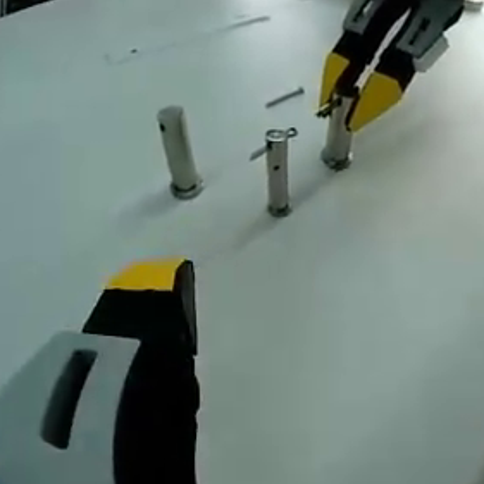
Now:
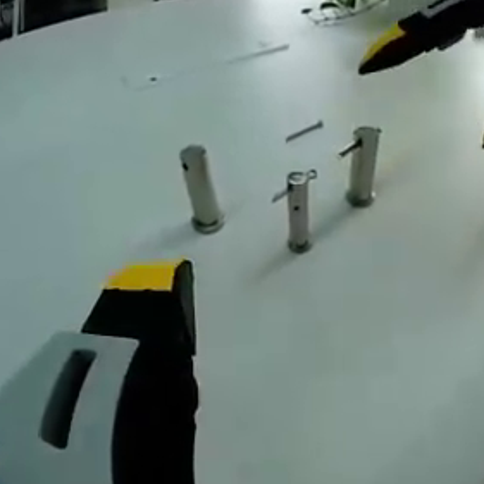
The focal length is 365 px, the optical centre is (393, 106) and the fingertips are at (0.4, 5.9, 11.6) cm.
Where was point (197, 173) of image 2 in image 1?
[175, 135]
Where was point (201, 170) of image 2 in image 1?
[178, 133]
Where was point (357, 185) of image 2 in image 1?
[334, 146]
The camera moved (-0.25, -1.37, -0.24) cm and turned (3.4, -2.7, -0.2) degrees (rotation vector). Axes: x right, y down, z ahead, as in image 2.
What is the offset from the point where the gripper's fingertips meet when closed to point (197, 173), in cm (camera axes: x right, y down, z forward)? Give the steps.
In image 1: (175, 135)
Lens distortion: too large to triangulate
Estimated depth ~ 21.5 cm
Right of the camera ~ -13.1 cm
Down from the camera ~ 4.4 cm
Offset = (right, down, depth) - fingertips = (-13.1, 4.4, 21.5) - (0.4, 5.9, 11.6) = (-13.5, -1.5, 9.9) cm
Between the fingers? no
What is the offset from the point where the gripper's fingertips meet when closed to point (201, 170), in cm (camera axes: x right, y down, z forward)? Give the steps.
In image 1: (178, 133)
Lens distortion: too large to triangulate
Estimated depth ~ 21.7 cm
Right of the camera ~ -12.9 cm
Down from the camera ~ 4.3 cm
Offset = (right, down, depth) - fingertips = (-12.9, 4.3, 21.7) - (0.4, 5.9, 11.6) = (-13.3, -1.6, 10.1) cm
Between the fingers? no
